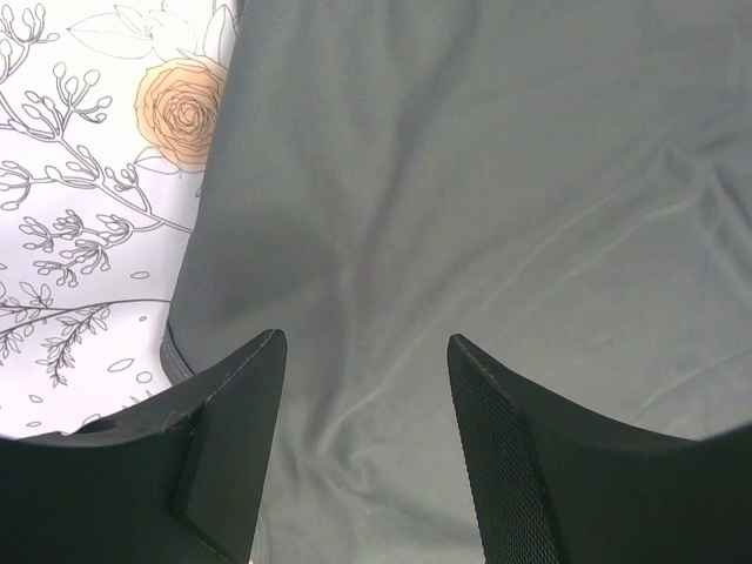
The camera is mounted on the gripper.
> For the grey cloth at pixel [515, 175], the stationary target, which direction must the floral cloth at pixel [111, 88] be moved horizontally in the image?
right
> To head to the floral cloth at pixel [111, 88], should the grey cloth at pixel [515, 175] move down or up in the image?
up
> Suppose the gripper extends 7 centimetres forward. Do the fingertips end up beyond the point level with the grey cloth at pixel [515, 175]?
nope
